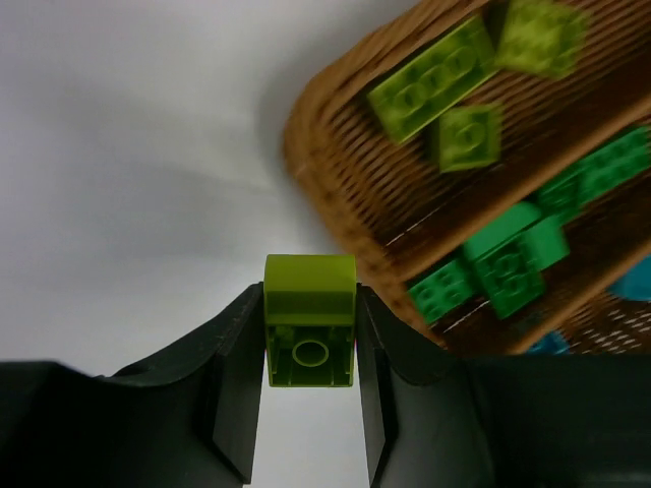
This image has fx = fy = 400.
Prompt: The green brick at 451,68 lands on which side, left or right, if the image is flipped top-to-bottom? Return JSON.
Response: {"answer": "right"}

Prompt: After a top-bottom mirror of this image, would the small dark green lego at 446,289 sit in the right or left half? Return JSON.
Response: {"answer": "right"}

